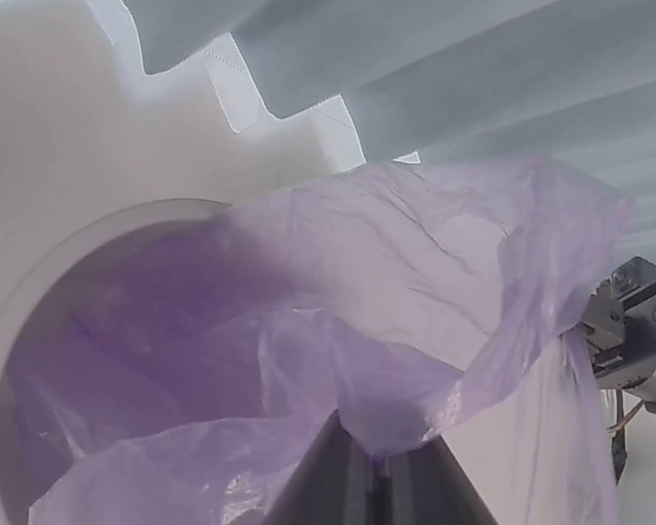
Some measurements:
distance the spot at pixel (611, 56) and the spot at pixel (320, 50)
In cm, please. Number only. 34.8
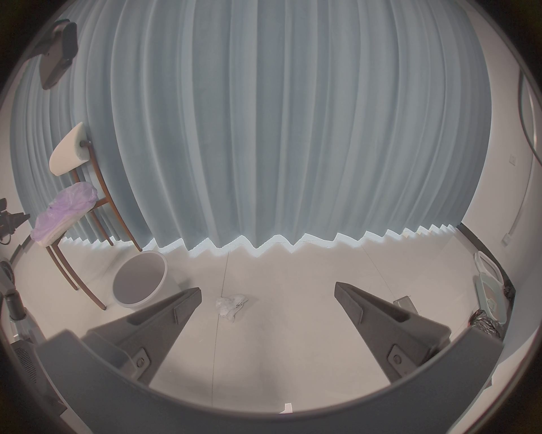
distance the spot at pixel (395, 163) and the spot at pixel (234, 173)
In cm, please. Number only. 73.9
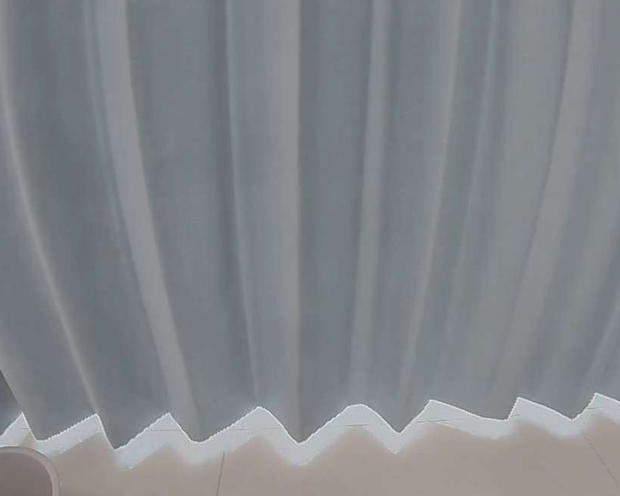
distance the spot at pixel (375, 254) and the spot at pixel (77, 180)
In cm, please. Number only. 47.6
